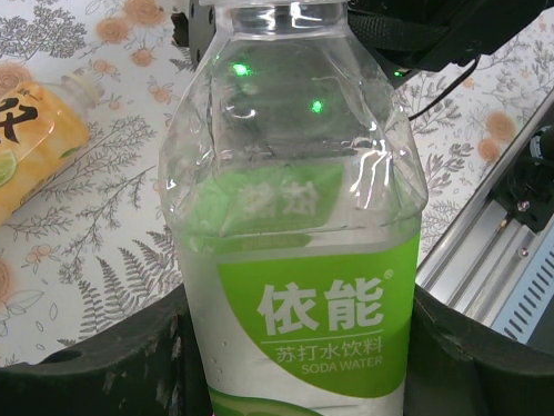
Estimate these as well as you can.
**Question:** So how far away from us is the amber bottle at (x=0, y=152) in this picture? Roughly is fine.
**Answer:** 0.31 m

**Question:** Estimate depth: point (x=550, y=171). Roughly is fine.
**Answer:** 0.47 m

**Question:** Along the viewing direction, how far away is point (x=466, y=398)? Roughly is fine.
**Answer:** 0.06 m

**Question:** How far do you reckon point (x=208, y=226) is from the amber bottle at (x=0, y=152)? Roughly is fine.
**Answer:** 0.29 m

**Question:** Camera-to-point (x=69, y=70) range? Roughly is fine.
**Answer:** 0.41 m

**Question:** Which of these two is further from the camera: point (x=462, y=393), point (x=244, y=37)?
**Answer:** Point (x=244, y=37)

